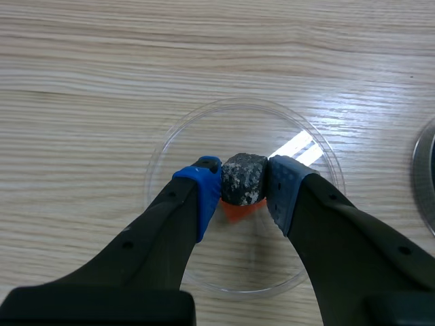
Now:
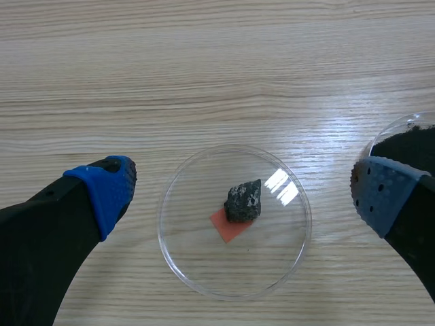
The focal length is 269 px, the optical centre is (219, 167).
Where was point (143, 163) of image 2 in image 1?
[133, 114]
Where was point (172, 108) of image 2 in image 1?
[179, 47]
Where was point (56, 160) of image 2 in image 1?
[22, 98]
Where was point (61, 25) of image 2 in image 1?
out of view
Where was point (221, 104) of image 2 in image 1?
[242, 48]
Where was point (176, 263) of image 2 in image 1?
hidden
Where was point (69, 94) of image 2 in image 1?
[46, 13]
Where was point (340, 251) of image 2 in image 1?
hidden
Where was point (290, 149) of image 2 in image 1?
[326, 118]
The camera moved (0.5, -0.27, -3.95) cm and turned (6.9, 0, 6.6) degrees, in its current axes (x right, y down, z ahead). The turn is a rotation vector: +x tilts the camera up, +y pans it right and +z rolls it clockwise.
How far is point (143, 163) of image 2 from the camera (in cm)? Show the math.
Match in image 1: (133, 114)
Lens distortion: small
With the camera's turn undone = (133, 114) rotated by (-6.9, 0, -6.6) degrees = (131, 157)
Disparity in x = 131 - 143 = -12 px
Pixels from centre = 131 - 219 = -88 px
Depth = (focal length * move right - pixels from centre * move ahead) / disparity = (269 * 0.5 - (-88) * (-3.95)) / (-12) = (134.5 - 347.6) / (-12) = -213.1 / (-12) = 17.8 cm
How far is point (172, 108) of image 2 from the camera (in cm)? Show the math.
Match in image 1: (179, 47)
Lens distortion: small
With the camera's turn undone = (179, 47) rotated by (-6.9, 0, -6.6) degrees = (170, 89)
Disparity in y = 89 - 108 = -19 px
Pixels from centre = 89 - 167 = -78 px
Depth = (focal length * move down - pixels from centre * move ahead) / disparity = (269 * (-0.27) - (-78) * (-3.95)) / (-19) = (-72.63 - 308.1) / (-19) = -380.73 / (-19) = 20.0 cm
